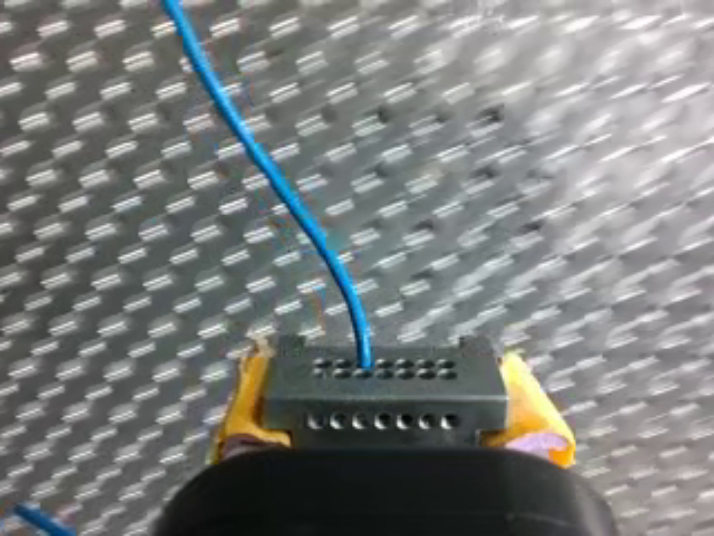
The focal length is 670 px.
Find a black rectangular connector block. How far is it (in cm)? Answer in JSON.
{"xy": [427, 398], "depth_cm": 11.0}
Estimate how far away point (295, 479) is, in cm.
8.0
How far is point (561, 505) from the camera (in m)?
0.08
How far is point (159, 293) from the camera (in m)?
0.27
